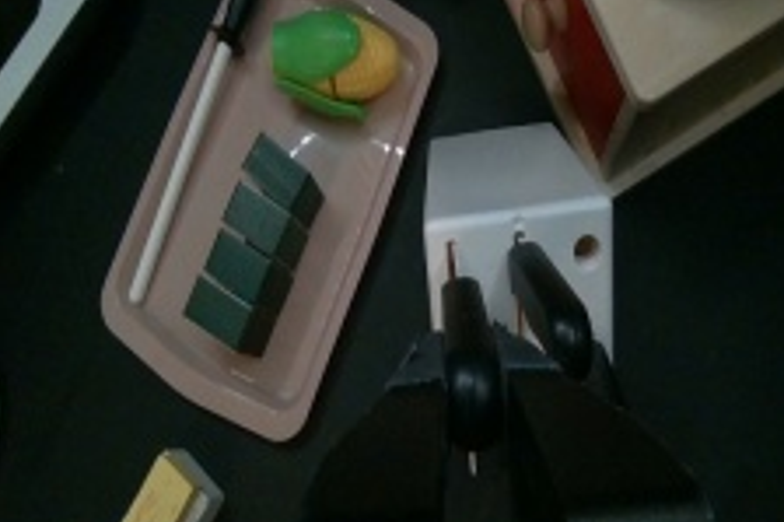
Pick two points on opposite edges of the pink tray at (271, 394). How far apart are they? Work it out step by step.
True size ≈ 15.0 cm
Opposite edges: (163, 151), (375, 232)
Size in the image = √((375 - 163)² + (232 - 151)²) = 227 px
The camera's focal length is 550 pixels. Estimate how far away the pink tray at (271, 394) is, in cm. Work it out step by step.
Depth = focal length · true size / size in the image = 550 · 15.0 / 227 = 36.3 cm
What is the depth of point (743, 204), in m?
0.336
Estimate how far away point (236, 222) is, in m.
0.313
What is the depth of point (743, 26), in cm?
23.5
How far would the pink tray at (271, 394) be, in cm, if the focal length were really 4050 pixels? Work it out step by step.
Depth = focal length · true size / size in the image = 4050 · 15.0 / 227 = 267.6 cm
